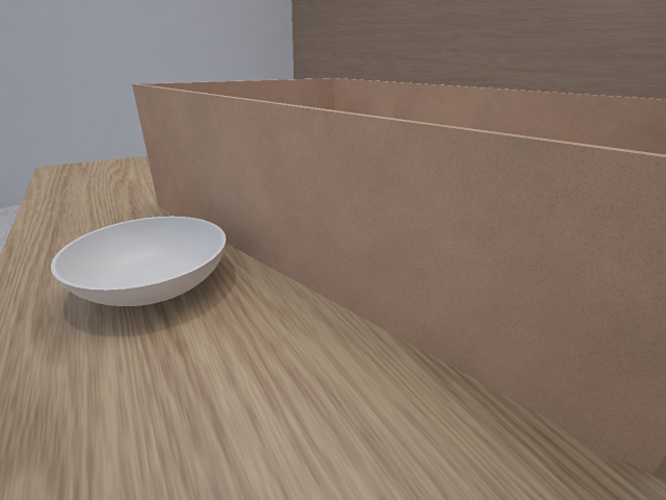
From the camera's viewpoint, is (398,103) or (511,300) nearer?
(511,300)

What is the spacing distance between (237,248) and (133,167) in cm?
45.8

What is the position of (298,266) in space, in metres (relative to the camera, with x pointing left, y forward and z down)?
(0.035, 0.365, 0.016)

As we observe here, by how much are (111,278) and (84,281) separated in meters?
0.027

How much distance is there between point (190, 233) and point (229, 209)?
0.051 metres

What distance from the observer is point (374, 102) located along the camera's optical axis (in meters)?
0.693

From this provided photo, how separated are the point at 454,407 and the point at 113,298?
0.269 m

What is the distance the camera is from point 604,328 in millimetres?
197

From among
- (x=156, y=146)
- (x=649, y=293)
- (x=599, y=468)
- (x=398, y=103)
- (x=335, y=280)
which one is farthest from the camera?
(x=398, y=103)

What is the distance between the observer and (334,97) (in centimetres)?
75.1

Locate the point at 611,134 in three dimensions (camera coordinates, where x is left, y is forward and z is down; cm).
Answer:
(-36.3, 47.4, -15.0)

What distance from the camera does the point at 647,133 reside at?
0.450 metres

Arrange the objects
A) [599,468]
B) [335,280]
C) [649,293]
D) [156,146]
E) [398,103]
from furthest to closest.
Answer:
[398,103] > [156,146] > [335,280] > [599,468] > [649,293]

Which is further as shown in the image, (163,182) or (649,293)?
(163,182)

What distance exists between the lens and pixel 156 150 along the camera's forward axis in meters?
0.493

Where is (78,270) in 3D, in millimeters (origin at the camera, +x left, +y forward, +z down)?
(242, 345, 19)

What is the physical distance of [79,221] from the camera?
0.499m

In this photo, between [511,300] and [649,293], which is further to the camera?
[511,300]

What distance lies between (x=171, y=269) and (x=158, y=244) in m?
0.044

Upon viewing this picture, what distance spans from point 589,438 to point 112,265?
0.428 meters

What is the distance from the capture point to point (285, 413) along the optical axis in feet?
0.776

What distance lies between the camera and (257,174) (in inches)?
14.12

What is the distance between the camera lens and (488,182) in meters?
0.212
